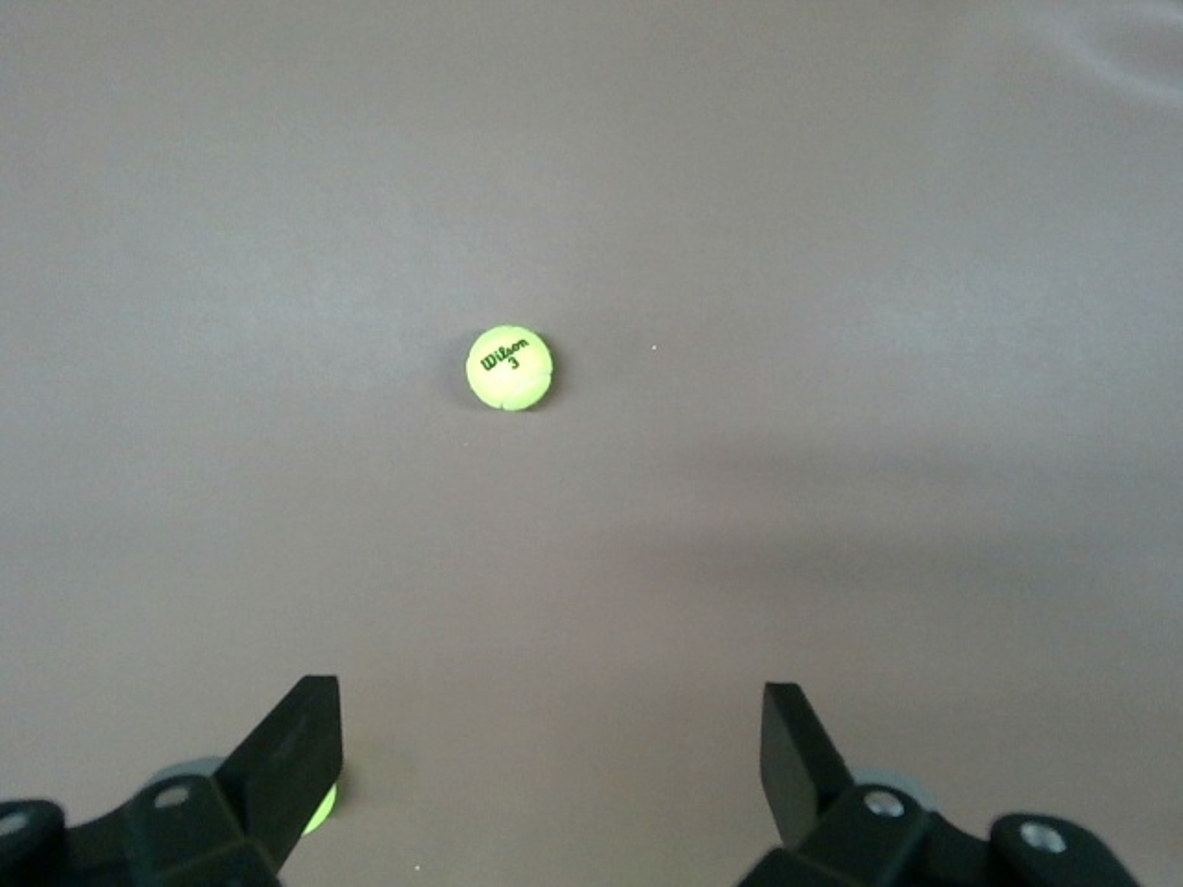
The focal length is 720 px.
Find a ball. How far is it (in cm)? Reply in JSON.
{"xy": [511, 364], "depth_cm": 55.6}
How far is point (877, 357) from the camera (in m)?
0.62
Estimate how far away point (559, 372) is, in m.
0.62
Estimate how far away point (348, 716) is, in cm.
64.9
